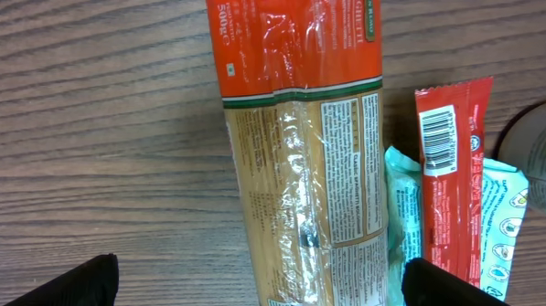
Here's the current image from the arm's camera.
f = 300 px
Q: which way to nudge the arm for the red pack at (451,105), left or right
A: The answer is right.
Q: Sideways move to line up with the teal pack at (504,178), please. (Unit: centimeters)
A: 12.5 centimeters right.
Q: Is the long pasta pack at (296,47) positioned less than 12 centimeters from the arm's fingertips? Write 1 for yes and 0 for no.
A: 1
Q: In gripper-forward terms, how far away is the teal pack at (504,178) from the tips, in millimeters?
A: It's 64 millimeters.
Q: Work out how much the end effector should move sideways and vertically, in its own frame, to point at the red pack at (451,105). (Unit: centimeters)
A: It's 8.4 centimeters right and 4.0 centimeters up in the gripper's frame.
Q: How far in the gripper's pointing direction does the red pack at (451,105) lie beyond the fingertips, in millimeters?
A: 59 millimeters more.
